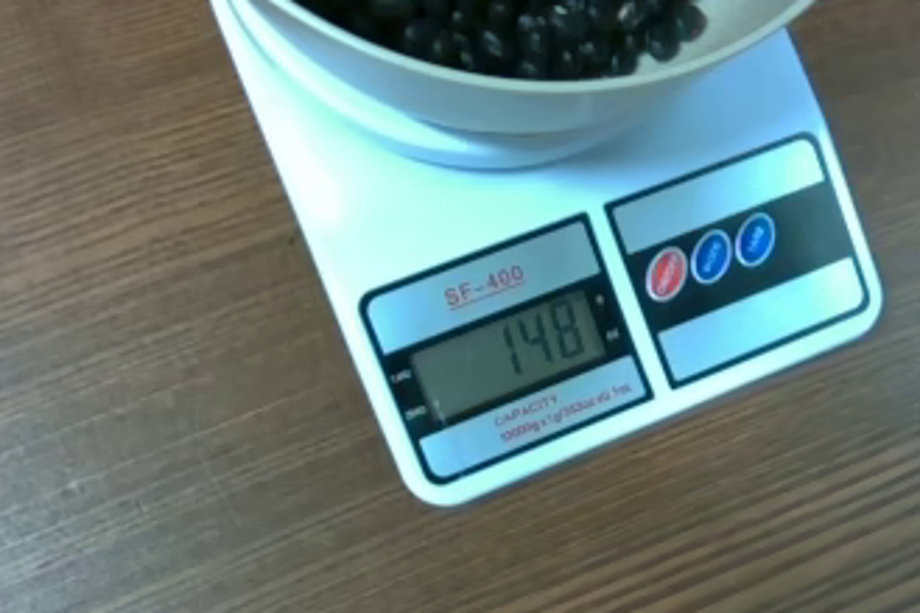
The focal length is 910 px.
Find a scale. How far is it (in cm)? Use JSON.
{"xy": [577, 292], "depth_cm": 25.3}
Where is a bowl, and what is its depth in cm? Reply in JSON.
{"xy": [515, 113], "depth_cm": 18.5}
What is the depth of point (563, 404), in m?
0.254
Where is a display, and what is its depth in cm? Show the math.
Pixel: (535, 345)
Endpoints: (422, 390), (593, 321)
Apparent size = sqrt((593 - 422)^2 + (390 - 321)^2) = 184 px
Real size ≈ 5.1 cm
Depth = focal length * real size / apparent size = 910 * 5.1 / 184 = 25.2 cm
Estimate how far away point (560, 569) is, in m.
0.267
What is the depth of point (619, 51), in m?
0.229
